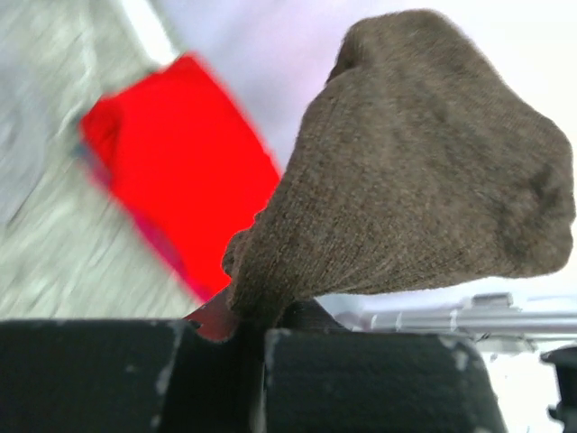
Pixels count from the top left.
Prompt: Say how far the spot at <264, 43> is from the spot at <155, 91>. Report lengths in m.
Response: 0.19

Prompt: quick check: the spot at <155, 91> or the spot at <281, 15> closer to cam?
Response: spot at <155, 91>

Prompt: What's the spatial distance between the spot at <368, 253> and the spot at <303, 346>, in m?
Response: 0.06

